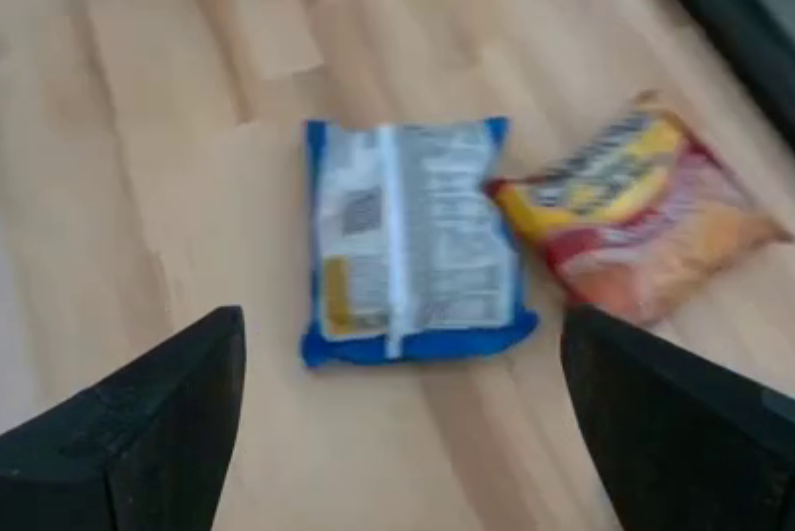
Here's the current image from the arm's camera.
Lining my fingers up with the orange packet at 638,213 takes a sideways move of 14.1 cm right.
The approach-axis offset between the TCP and the orange packet at 638,213 is 22.3 cm.
